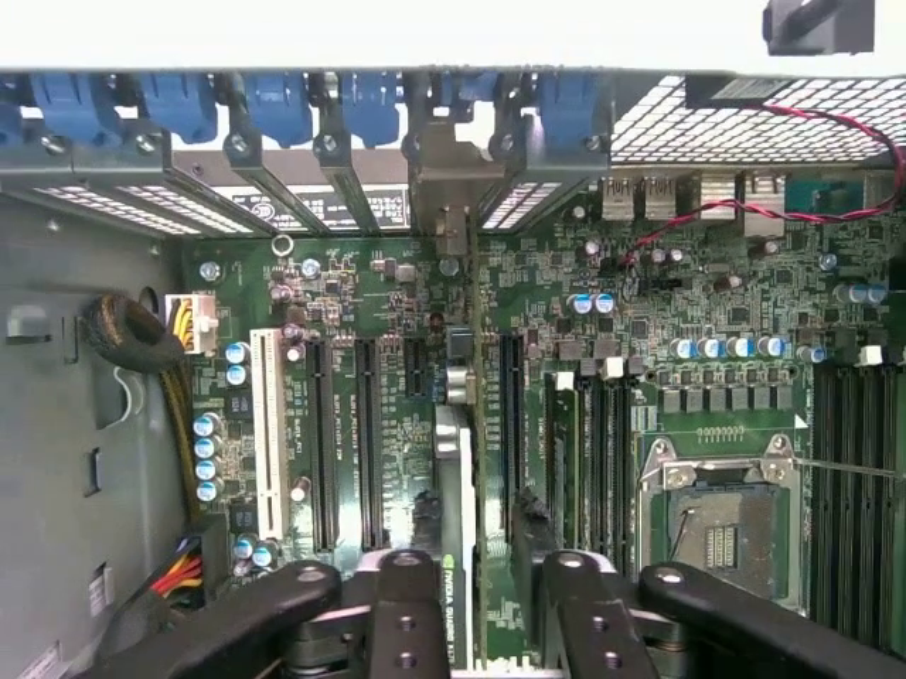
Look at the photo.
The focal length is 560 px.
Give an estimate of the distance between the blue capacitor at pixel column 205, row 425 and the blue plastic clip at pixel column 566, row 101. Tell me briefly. That's roughly 187 mm.
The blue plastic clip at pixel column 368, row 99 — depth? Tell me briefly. About 113 mm from the camera.
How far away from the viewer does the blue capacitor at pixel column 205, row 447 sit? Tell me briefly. 227 mm, roughly.
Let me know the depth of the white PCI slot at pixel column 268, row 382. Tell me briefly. The white PCI slot at pixel column 268, row 382 sits about 223 mm away.
